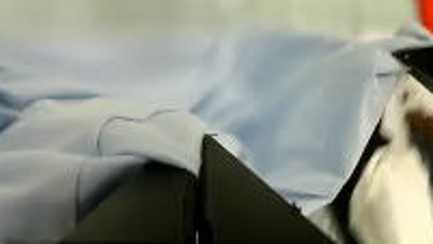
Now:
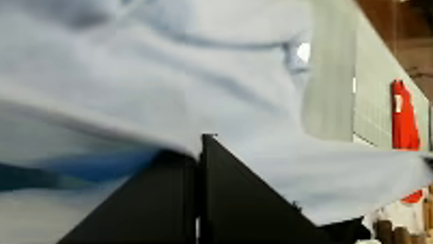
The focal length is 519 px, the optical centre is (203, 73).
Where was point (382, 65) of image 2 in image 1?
out of view
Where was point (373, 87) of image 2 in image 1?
out of view
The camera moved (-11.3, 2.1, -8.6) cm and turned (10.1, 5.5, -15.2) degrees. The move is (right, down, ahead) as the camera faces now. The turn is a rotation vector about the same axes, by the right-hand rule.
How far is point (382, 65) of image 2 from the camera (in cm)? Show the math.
Same point in image 1: out of view, so can't triangulate
Depth by eye ≈ 112.3 cm
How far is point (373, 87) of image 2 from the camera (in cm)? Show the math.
Same point in image 1: out of view, so can't triangulate
Depth by eye ≈ 105.3 cm
